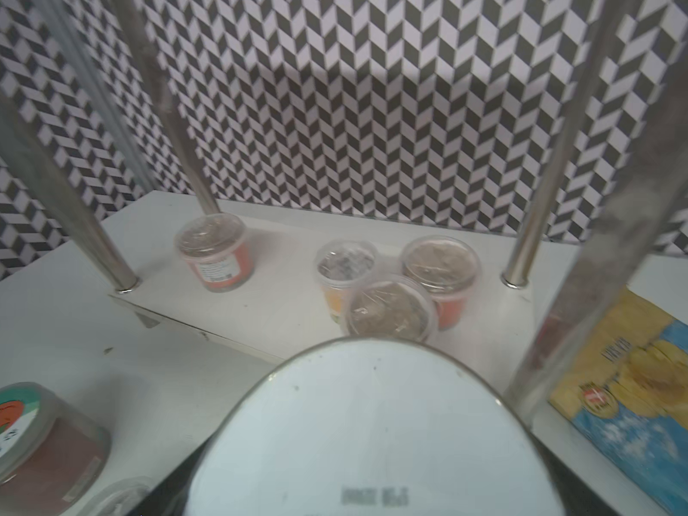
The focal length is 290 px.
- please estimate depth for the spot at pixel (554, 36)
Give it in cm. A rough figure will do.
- about 35 centimetres
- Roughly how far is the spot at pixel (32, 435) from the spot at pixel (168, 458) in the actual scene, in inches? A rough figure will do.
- about 4 inches
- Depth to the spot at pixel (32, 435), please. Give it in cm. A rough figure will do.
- about 23 centimetres
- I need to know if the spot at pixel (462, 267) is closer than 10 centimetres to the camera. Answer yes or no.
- no
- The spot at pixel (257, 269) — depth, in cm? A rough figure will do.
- about 39 centimetres
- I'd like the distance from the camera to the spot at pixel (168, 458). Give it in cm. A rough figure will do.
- about 28 centimetres
